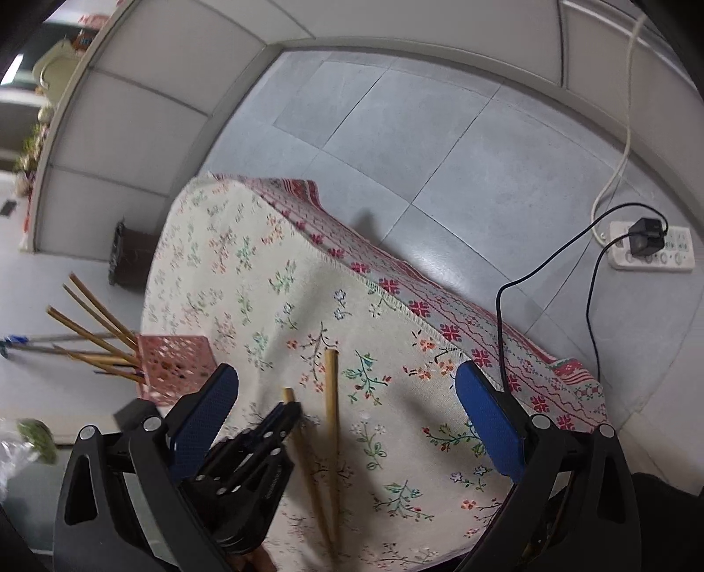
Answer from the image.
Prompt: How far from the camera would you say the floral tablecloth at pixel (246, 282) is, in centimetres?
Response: Estimated at 28.5 centimetres.

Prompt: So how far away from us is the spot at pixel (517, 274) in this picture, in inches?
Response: Somewhere near 14.3 inches.

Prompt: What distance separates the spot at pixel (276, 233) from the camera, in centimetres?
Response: About 26.1 centimetres from the camera.

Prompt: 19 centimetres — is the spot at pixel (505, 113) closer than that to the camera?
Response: no

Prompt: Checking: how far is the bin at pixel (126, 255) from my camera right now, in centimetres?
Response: That's 78.0 centimetres.

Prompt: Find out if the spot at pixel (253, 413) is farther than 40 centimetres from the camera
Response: no

